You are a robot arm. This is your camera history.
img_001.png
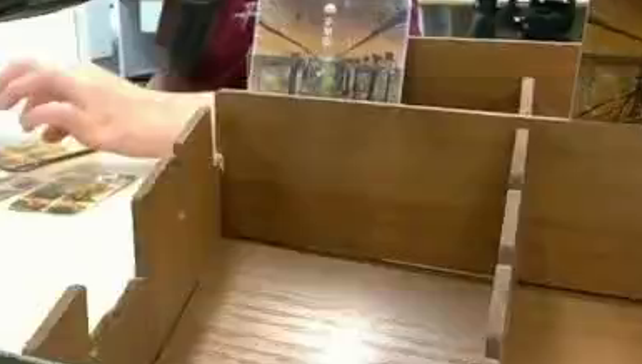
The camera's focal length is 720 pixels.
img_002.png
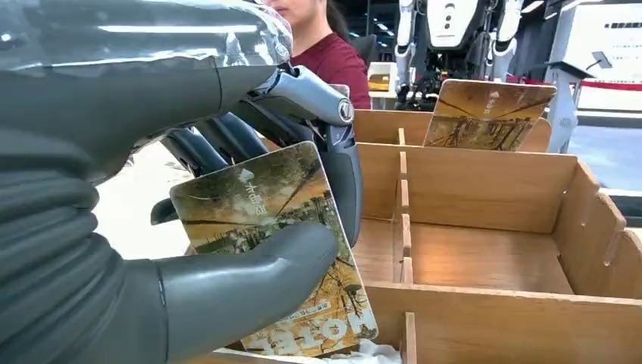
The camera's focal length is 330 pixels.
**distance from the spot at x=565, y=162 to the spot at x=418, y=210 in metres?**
0.081

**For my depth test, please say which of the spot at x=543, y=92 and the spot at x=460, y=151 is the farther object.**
spot at x=460, y=151

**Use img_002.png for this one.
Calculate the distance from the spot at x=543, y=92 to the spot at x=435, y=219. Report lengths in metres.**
0.091

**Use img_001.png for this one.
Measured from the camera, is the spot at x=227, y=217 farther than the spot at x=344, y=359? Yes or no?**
yes

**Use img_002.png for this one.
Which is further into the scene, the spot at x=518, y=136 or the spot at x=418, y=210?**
spot at x=418, y=210

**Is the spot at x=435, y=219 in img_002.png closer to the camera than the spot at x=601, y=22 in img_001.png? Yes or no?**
no

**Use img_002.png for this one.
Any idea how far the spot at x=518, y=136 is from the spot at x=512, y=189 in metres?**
0.032

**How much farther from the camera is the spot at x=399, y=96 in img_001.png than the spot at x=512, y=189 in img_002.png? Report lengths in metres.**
0.032

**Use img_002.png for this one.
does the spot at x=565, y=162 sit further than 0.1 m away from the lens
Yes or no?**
yes

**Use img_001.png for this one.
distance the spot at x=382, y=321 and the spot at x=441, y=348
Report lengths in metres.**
0.018

